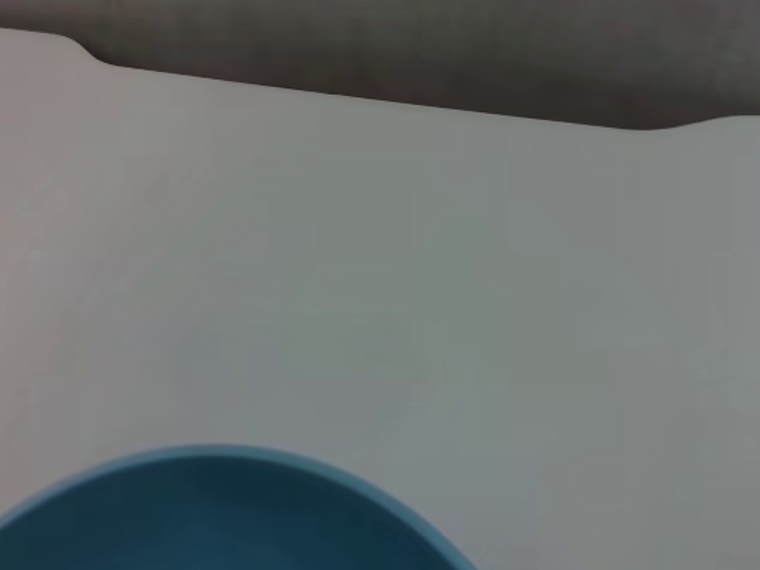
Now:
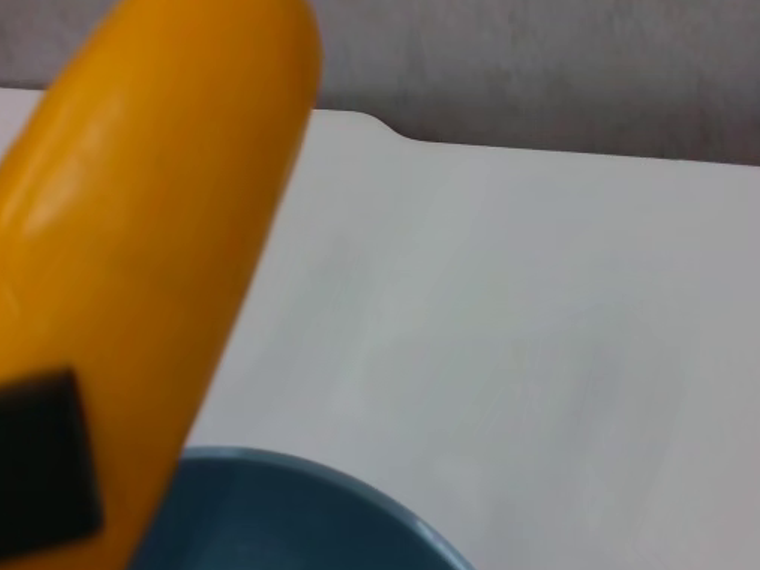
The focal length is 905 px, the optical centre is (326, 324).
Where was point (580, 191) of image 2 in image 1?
[252, 117]
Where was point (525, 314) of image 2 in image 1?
[186, 222]
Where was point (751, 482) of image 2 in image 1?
[344, 355]
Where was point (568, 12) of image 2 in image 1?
out of view
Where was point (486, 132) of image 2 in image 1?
[183, 64]
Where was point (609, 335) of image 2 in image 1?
[254, 239]
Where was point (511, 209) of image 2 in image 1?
[189, 130]
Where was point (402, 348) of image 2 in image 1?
[68, 252]
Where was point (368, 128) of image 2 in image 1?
[63, 50]
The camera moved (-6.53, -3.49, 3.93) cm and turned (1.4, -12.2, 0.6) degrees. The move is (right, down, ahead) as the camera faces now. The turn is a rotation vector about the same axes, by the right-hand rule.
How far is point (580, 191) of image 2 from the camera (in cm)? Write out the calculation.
Match in image 1: (252, 117)
Lens distortion: small
Without the rotation = (252, 117) rotated by (-1.4, 12.2, -0.6) degrees = (443, 139)
Shift in x = 443 − 580 = -137 px
Pixels from centre = 443 − 326 = 117 px
Depth = (focal length × move right − pixels from centre × move ahead) / shift = (905 × (-6.53) − 117 × 3.93) / (-137) = (-5909.65 − 459.81) / (-137) = -6369.46 / (-137) = 46.5 cm
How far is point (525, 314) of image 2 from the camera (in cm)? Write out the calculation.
Match in image 1: (186, 222)
Lens distortion: small
Without the rotation = (186, 222) rotated by (-1.4, 12.2, -0.6) degrees = (379, 246)
Shift in x = 379 − 525 = -146 px
Pixels from centre = 379 − 326 = 53 px
Depth = (focal length × move right − pixels from centre × move ahead) / shift = (905 × (-6.53) − 53 × 3.93) / (-146) = (-5909.65 − 208.29) / (-146) = -6117.94 / (-146) = 41.9 cm
